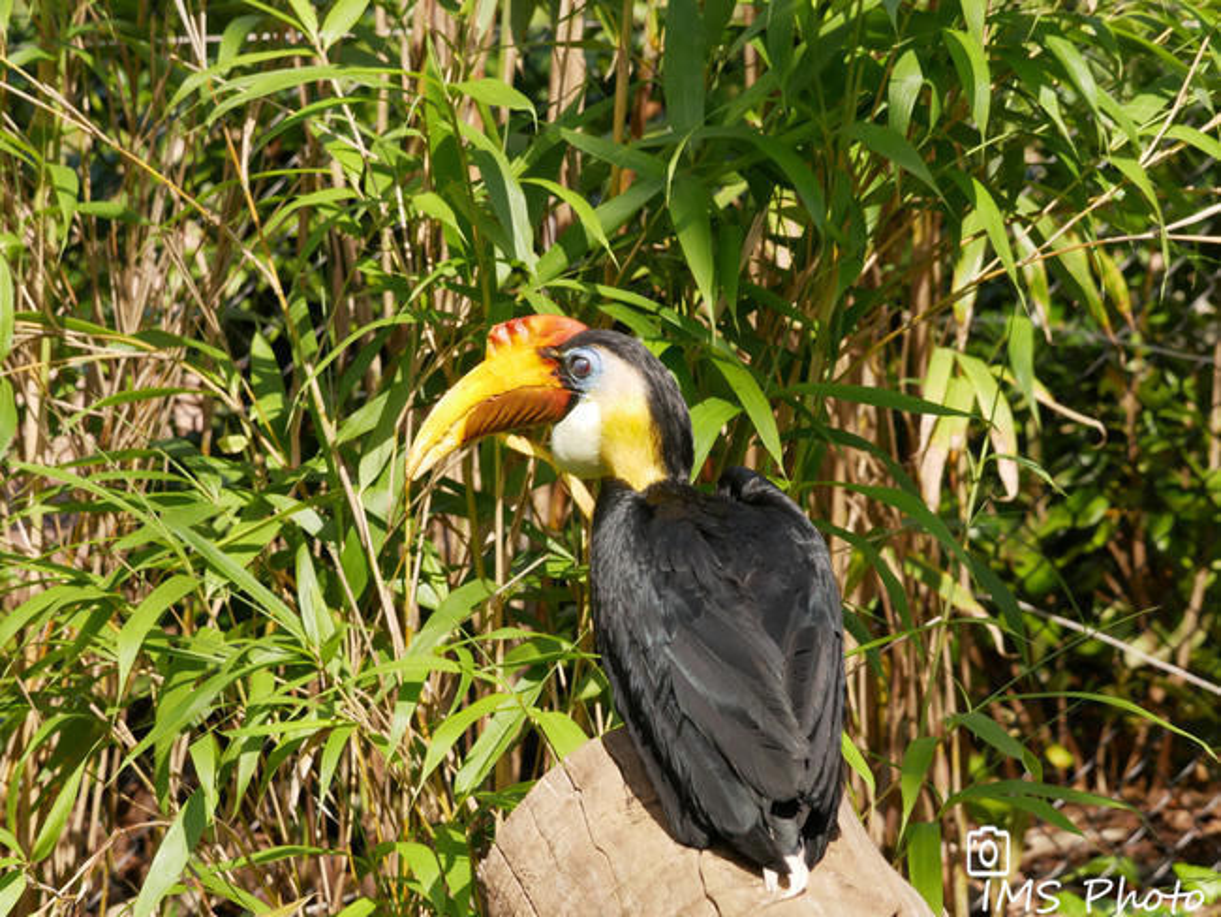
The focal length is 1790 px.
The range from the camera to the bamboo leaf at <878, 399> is 56.6 inches.
